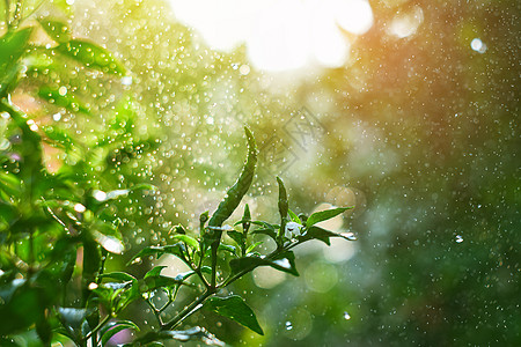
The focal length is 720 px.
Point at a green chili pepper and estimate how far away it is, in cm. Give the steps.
Location: (232, 200)
Edge pixels: (211, 285), (252, 134)
Size in the image = sqrt((252 - 211)^2 + (285 - 134)^2) = 156 px
Actual size: about 8.5 cm
Depth = focal length * actual size / size in the image = 720 * 8.5 / 156 = 39.2 cm
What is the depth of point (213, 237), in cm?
39.2
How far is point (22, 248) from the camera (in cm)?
38.2
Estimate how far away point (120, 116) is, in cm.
48.1
